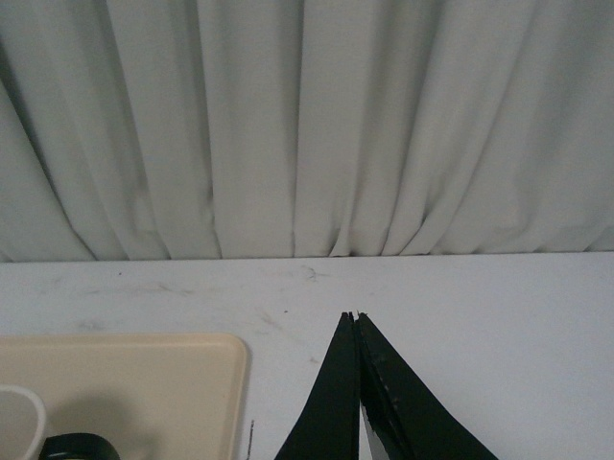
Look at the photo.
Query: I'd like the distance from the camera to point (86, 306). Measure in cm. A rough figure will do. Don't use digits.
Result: Forty-seven centimetres
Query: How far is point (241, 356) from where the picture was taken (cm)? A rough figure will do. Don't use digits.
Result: Thirty-nine centimetres
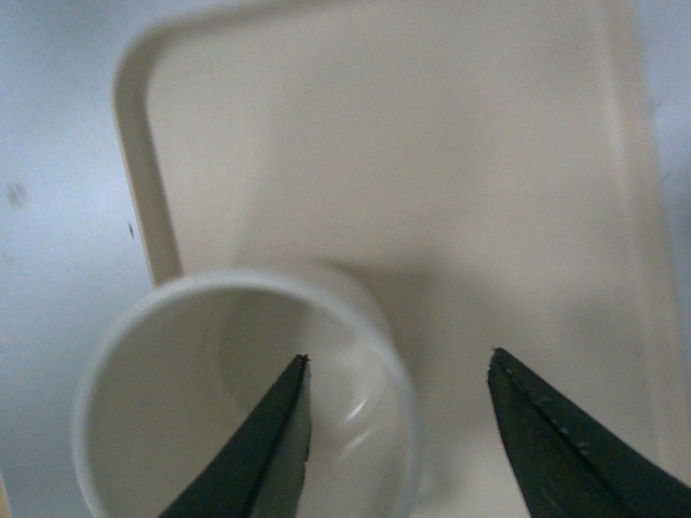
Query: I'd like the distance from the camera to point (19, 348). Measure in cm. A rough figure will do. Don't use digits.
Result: Twenty-one centimetres
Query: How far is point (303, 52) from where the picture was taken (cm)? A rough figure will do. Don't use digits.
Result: Nineteen centimetres
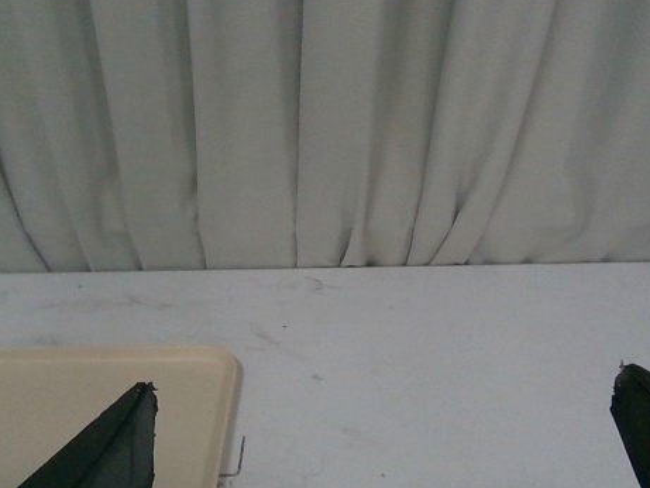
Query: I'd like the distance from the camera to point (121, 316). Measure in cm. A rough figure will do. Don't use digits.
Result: Fifty-six centimetres
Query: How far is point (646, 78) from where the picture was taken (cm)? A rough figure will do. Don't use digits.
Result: Fifty-one centimetres
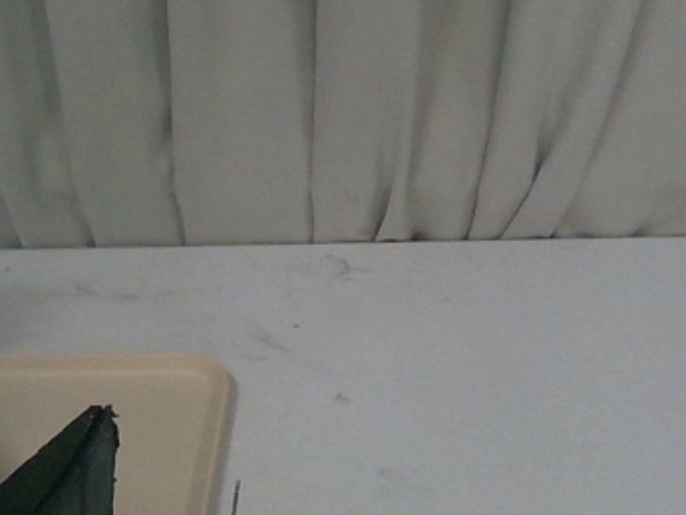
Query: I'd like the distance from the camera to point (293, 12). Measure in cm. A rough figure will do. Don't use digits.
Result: Fifty-one centimetres
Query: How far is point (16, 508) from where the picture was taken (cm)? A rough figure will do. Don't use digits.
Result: Eight centimetres
